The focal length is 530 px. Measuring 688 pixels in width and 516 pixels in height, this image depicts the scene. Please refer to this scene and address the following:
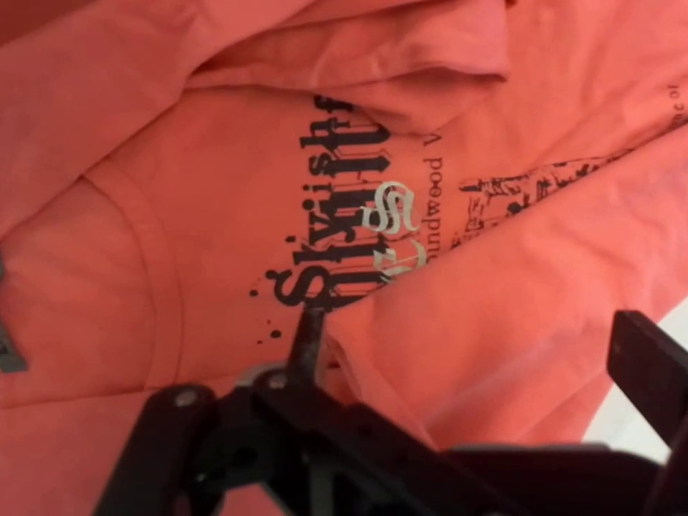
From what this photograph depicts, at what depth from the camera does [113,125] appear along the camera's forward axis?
0.758 ft

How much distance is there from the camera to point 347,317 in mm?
235

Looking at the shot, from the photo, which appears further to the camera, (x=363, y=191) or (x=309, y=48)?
(x=363, y=191)

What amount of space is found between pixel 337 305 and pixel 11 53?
0.171 metres

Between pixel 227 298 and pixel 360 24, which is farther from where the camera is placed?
pixel 227 298

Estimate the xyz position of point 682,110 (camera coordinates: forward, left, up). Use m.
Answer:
(0.222, -0.146, 0.064)

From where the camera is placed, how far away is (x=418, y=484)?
0.078 metres

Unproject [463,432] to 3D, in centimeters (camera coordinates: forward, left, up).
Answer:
(23.1, -5.3, -7.7)

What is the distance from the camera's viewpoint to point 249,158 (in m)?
0.242

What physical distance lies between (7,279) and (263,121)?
142 millimetres

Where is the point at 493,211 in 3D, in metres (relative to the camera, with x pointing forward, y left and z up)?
(0.235, -0.068, 0.021)

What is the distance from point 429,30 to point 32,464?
26.9 cm

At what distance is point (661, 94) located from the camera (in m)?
0.224

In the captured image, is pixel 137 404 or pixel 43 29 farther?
pixel 137 404

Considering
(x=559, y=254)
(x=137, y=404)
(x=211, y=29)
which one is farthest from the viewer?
(x=137, y=404)

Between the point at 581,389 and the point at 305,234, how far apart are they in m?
0.148

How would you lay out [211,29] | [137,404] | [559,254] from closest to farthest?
[211,29], [559,254], [137,404]

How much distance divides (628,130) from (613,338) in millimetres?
115

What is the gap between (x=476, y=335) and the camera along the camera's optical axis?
22.7 cm

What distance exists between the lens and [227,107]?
23.8 cm

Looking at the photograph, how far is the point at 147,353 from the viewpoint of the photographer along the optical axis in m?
0.258

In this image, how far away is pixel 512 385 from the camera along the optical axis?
228 mm

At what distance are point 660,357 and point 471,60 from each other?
13.2cm
